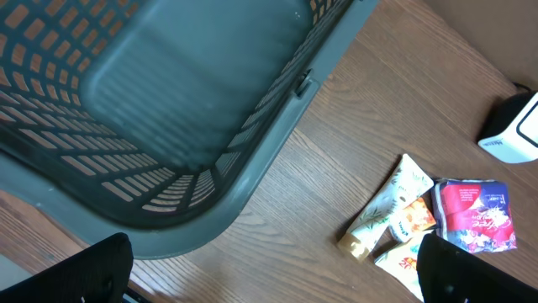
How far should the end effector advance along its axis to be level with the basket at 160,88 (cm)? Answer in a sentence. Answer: Depth-wise, along the approach, the basket at 160,88 lies in front of the fingers by 35.2 centimetres.
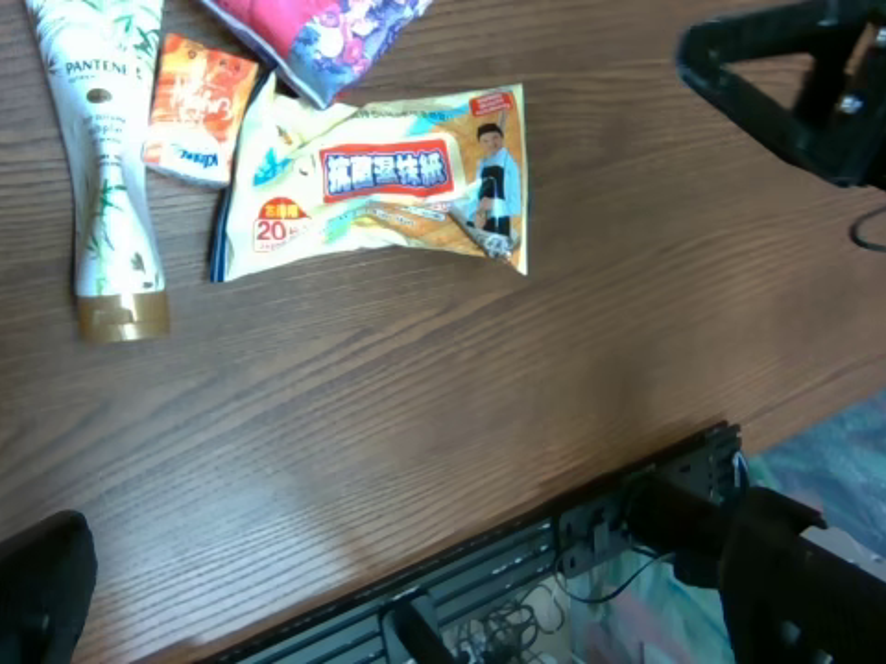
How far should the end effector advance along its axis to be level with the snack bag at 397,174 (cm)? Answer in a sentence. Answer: Depth-wise, along the approach, the snack bag at 397,174 lies in front of the fingers by 32.0 centimetres.
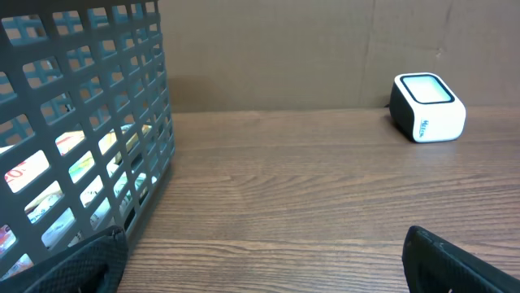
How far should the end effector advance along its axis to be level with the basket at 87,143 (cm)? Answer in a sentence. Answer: Depth-wise, along the approach, the basket at 87,143 lies in front of the fingers by 9.7 centimetres.
